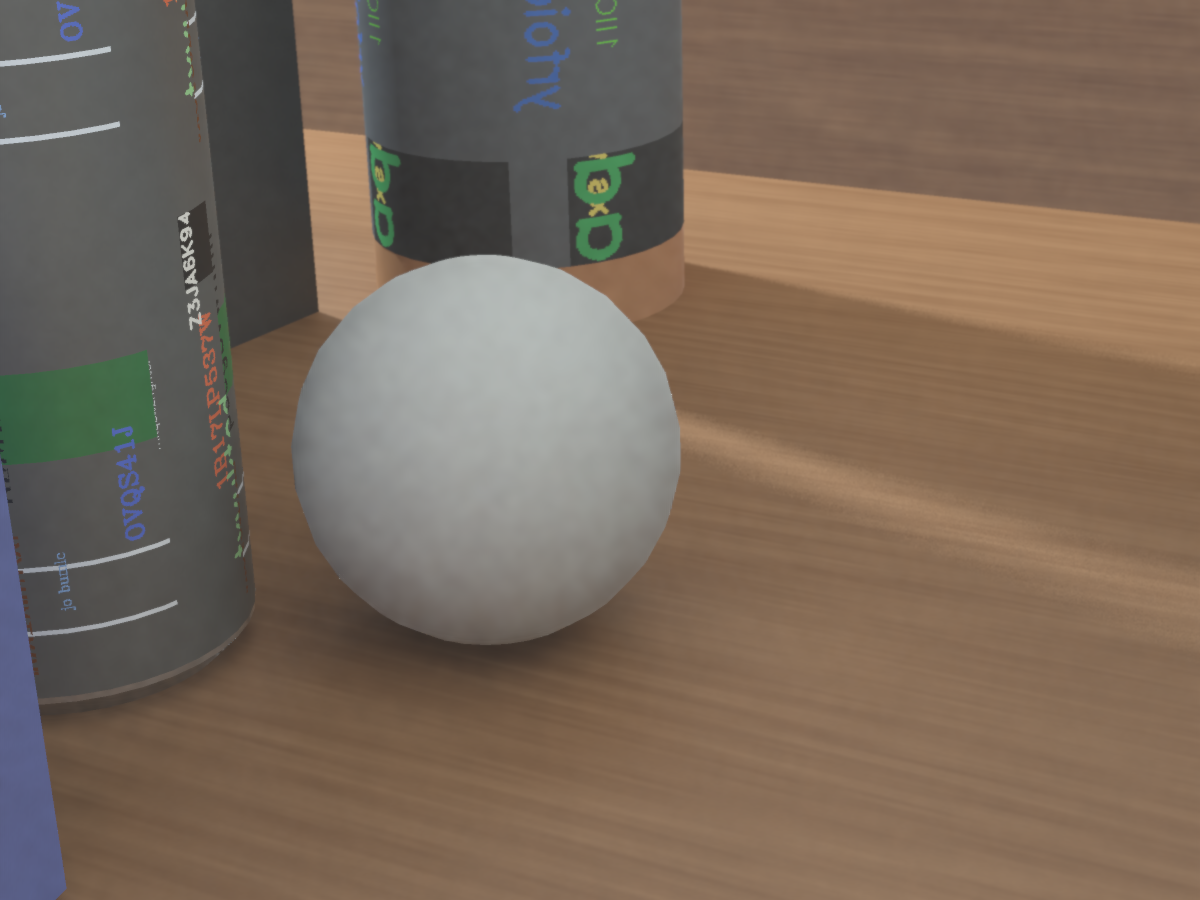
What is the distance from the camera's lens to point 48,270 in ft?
0.851

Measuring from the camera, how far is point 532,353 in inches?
10.79

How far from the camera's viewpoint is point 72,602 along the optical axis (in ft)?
0.907

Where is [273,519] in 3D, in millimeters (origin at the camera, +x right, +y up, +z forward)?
(-56, -12, 347)

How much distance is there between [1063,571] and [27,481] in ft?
0.518

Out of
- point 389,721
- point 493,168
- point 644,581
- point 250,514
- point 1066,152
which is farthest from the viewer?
point 1066,152

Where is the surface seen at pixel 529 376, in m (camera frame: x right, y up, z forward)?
(-0.009, 0.010, 0.273)

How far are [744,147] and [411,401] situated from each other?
465 mm

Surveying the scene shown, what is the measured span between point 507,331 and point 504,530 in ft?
0.089

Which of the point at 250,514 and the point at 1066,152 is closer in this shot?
the point at 250,514

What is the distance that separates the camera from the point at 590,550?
0.279 meters

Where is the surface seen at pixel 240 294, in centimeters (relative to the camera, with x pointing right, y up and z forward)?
(-7.6, 3.3, 42.8)

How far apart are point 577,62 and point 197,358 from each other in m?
0.154

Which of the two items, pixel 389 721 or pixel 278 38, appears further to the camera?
pixel 278 38

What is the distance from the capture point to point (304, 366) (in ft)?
1.368

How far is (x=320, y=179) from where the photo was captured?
0.555 metres

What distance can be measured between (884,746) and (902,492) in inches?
3.34

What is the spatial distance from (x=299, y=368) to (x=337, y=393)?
13.9cm

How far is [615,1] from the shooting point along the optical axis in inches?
16.10

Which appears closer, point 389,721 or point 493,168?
point 389,721

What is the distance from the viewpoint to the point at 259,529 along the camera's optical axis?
0.343 metres

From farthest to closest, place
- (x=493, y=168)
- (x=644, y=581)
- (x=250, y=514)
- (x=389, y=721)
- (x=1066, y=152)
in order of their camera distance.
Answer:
(x=1066, y=152)
(x=493, y=168)
(x=250, y=514)
(x=644, y=581)
(x=389, y=721)

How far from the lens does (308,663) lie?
0.980 feet
